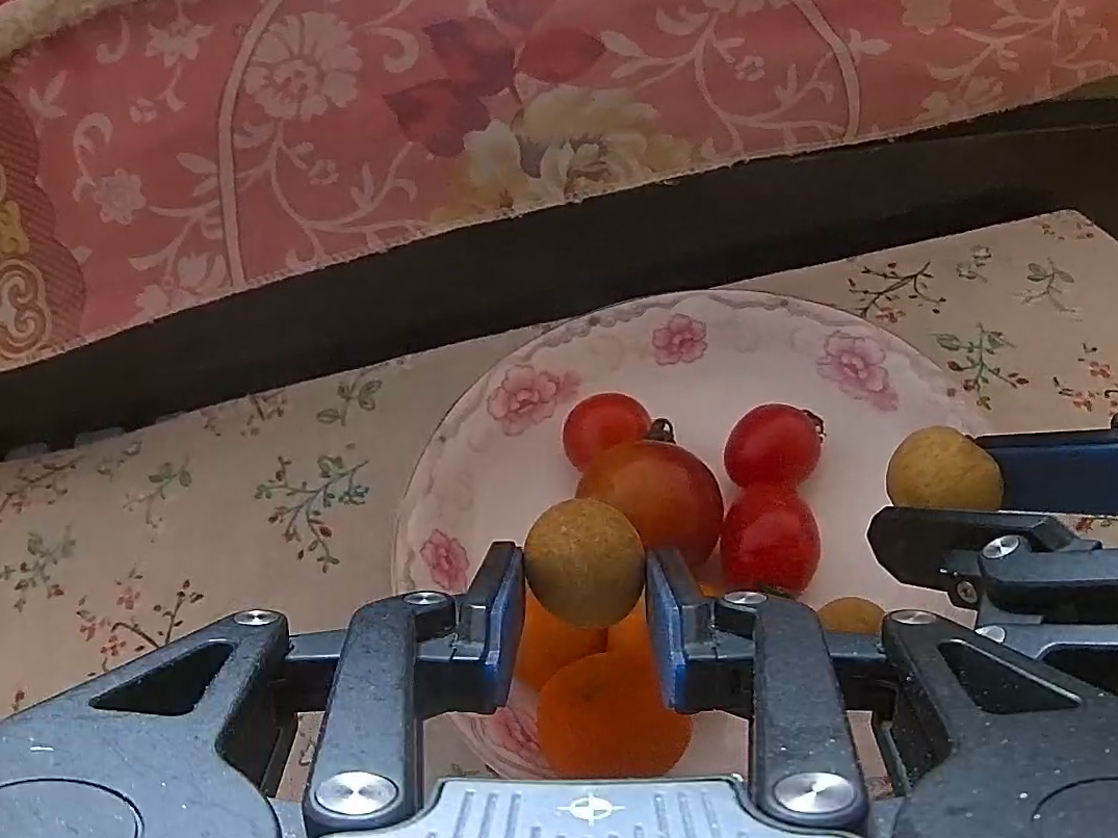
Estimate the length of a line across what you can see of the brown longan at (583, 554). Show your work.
True size ≈ 2.5 cm
Edges: (583, 498), (583, 628)
Size in the image = 628 - 498 = 130 px
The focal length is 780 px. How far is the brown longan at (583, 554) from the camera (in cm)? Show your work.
Depth = focal length * true size / size in the image = 780 * 2.5 / 130 = 15.0 cm
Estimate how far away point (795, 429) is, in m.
0.232
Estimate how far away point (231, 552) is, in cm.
25.9
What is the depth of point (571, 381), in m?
0.268
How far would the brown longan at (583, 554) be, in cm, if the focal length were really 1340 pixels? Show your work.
Depth = focal length * true size / size in the image = 1340 * 2.5 / 130 = 25.8 cm
